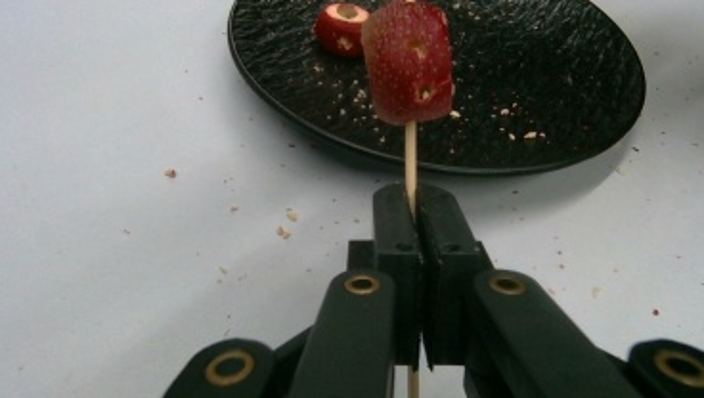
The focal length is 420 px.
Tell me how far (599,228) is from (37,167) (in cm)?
22.7

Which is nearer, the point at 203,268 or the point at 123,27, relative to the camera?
the point at 203,268

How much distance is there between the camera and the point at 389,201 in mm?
97

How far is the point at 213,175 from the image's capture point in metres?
0.171

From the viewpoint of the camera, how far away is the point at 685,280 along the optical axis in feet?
0.497

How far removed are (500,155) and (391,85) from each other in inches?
3.52

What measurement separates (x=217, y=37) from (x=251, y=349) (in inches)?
8.37

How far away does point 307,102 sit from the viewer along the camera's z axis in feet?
0.570

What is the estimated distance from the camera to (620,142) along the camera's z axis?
198 mm

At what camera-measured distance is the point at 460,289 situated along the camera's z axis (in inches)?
2.96

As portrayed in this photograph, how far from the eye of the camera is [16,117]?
18.5 cm

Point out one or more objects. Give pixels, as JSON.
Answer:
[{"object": "thin wooden skewer", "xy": [412, 148]}]

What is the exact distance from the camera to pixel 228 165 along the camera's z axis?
175 millimetres

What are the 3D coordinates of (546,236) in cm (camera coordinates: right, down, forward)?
(7.7, 1.5, 16.1)

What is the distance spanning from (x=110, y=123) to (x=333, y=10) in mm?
116

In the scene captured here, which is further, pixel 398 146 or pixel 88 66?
pixel 88 66

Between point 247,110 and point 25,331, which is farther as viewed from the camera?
point 247,110

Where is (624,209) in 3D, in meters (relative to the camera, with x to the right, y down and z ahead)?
(0.116, 0.005, 0.172)
